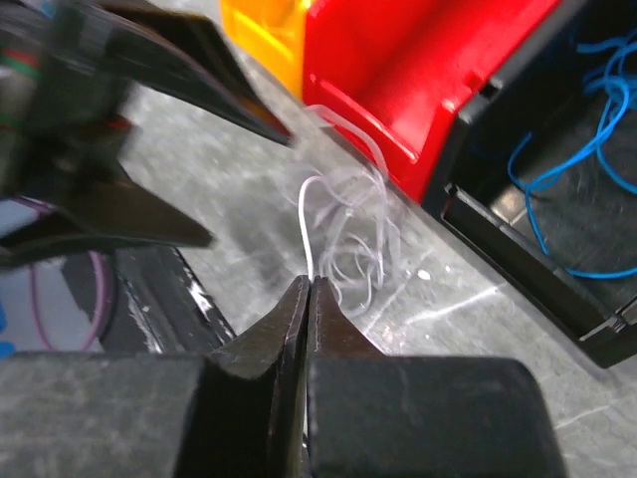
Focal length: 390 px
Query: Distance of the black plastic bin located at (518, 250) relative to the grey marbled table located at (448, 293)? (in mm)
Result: My estimate is 62mm.
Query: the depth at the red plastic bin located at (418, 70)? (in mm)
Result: The depth is 279mm.
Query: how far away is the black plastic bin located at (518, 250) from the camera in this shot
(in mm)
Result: It's 190mm away.
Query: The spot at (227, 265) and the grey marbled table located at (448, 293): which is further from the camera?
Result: Farther: the spot at (227, 265)
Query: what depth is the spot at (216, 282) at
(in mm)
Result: Roughly 326mm.
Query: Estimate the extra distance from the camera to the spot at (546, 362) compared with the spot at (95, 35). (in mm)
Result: About 77mm further away.
